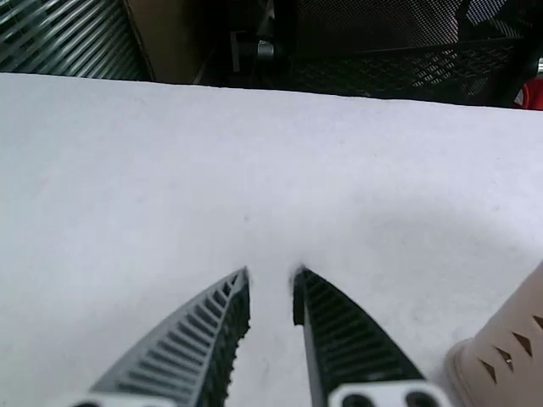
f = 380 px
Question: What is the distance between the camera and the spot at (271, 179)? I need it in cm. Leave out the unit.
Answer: 28.3

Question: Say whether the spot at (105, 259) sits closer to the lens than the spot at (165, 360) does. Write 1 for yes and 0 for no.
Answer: 0

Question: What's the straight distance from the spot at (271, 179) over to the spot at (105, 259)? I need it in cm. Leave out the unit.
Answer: 12.4

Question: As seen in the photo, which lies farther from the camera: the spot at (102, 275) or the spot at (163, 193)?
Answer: spot at (163, 193)

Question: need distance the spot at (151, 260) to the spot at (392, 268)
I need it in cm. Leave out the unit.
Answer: 15.0

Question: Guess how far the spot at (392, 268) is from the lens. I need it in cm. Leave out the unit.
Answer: 23.9

